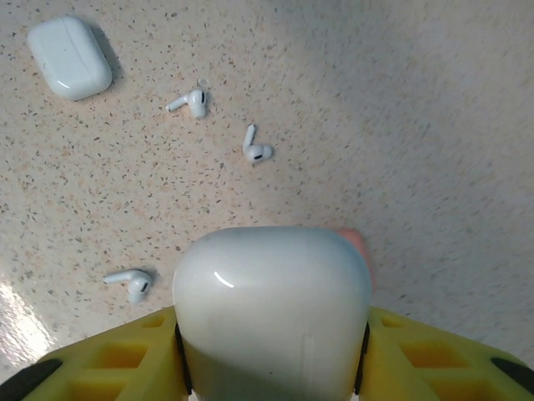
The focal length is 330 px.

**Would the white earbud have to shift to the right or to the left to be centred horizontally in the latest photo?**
Right.

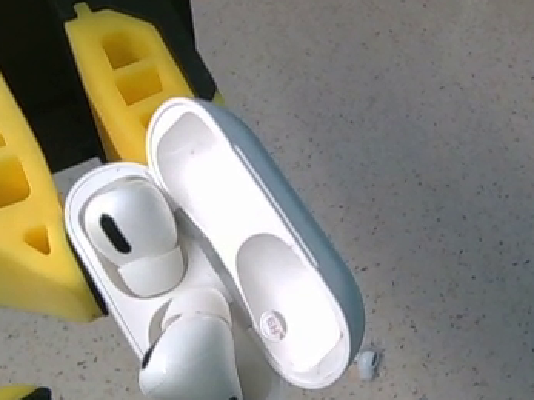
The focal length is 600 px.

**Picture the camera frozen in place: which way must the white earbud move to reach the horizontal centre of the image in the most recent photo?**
Right.

